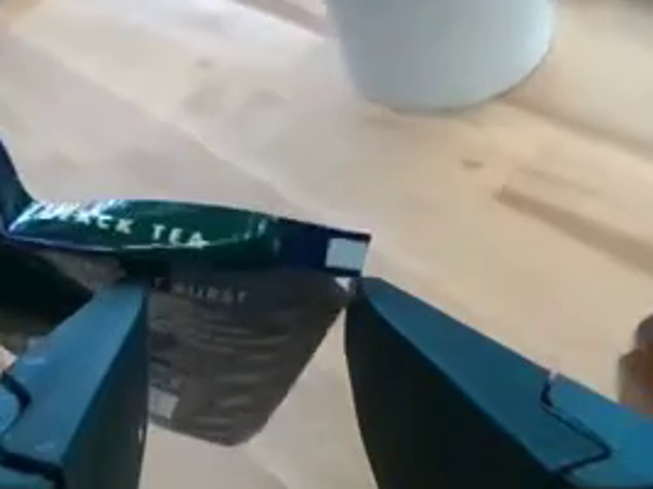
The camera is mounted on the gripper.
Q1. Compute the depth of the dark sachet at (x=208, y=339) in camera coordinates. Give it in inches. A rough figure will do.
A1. 5 inches.

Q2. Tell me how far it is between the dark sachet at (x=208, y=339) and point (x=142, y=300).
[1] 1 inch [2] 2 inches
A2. 1

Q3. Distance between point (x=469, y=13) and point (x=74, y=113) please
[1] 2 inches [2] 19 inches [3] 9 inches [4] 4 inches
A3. 3

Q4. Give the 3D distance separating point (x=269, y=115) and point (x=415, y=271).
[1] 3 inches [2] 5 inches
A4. 2

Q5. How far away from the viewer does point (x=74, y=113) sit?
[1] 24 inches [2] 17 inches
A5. 2

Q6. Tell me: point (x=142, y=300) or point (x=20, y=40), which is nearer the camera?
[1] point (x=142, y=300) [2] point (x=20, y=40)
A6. 1

